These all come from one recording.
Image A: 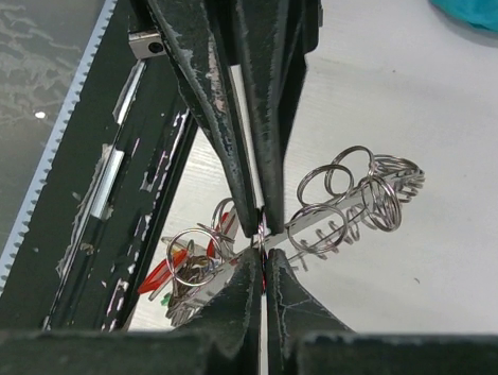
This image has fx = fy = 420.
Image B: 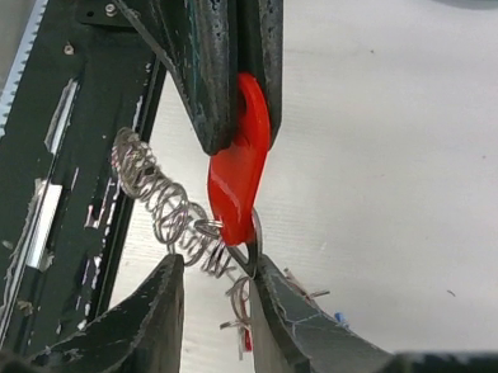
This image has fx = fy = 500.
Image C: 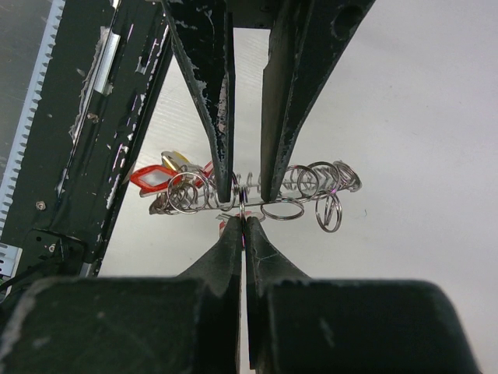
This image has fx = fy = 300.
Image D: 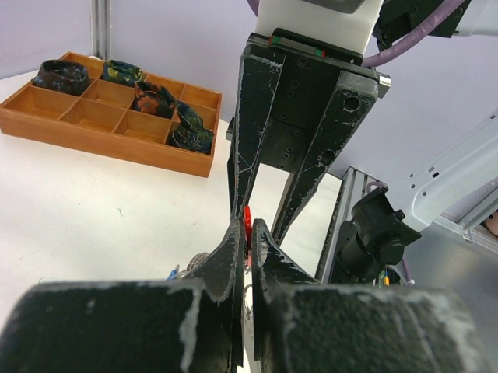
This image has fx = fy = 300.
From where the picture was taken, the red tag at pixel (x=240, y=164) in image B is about 11.2 cm away.
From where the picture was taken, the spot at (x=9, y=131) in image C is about 35.4 cm away.
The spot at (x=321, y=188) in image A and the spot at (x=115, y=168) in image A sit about 20.4 cm from each other.
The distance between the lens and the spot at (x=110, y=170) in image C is 37.3 cm.
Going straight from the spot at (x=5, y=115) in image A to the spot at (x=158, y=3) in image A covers 39.1 cm.
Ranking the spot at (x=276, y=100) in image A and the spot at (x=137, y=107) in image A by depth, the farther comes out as the spot at (x=137, y=107) in image A.
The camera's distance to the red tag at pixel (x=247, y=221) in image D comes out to 14.2 cm.
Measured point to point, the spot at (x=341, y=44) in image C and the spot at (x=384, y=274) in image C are 41.5 cm apart.
